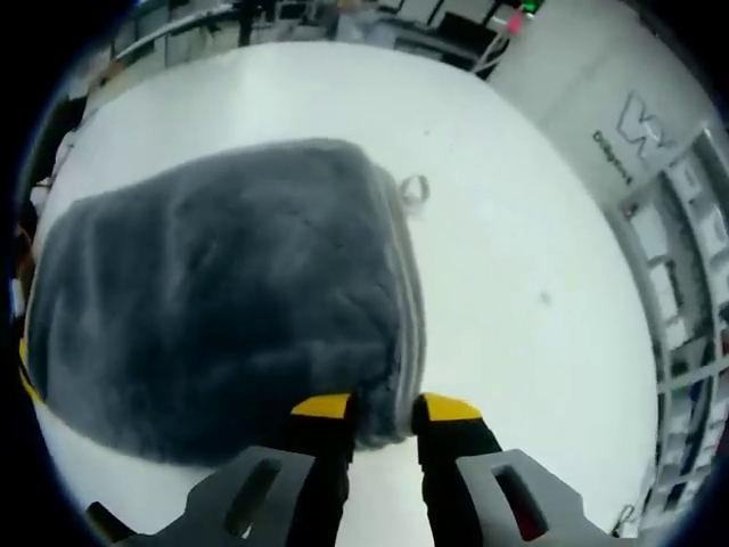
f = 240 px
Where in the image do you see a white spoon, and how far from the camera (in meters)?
No white spoon in view.
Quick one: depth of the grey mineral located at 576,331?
Grey mineral not found.
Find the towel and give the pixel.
216,296
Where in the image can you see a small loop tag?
412,189
